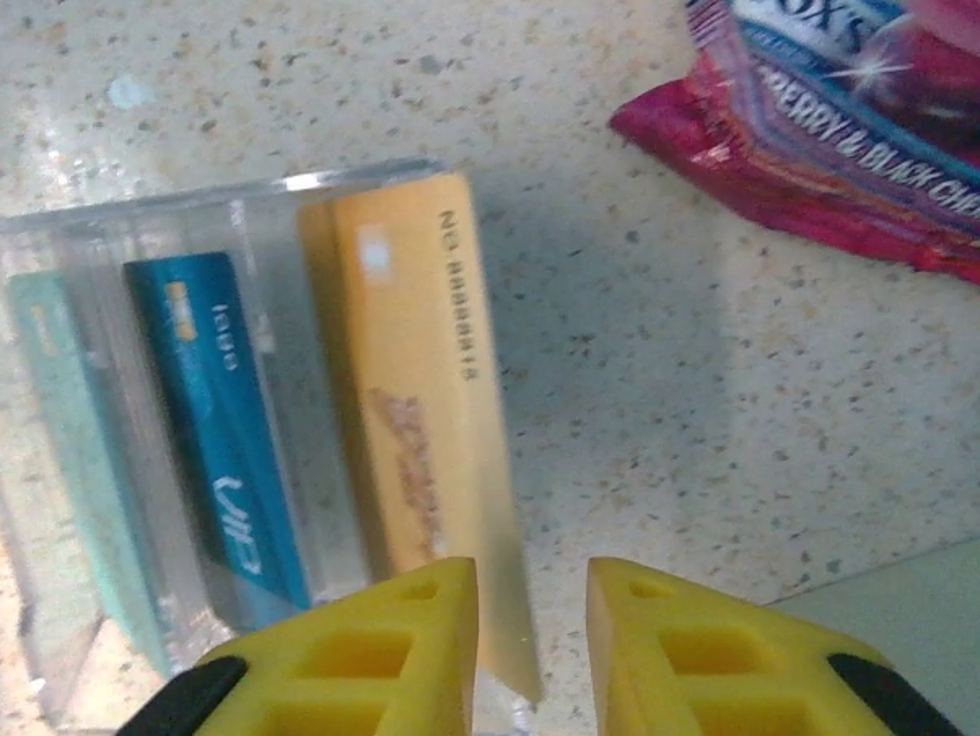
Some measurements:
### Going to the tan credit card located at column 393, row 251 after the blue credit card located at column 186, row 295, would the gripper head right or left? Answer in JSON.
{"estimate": "right"}

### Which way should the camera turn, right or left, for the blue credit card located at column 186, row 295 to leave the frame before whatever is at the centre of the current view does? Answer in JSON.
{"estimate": "right"}

